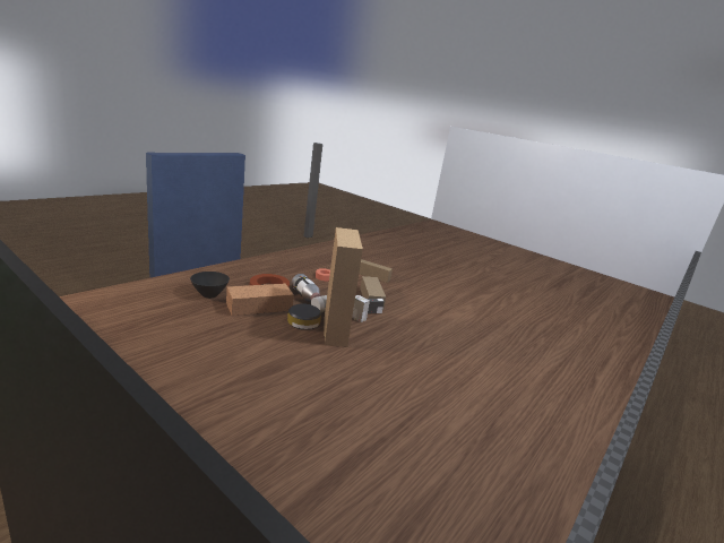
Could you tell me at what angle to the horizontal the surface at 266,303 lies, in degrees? 90
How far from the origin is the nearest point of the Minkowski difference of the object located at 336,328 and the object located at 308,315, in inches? 0.4
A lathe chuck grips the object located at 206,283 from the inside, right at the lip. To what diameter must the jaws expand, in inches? 3.8
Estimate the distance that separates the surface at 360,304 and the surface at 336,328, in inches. 6.1
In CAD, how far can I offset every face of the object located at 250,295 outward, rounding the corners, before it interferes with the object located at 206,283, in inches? 0.6
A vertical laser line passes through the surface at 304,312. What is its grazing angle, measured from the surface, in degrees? 88
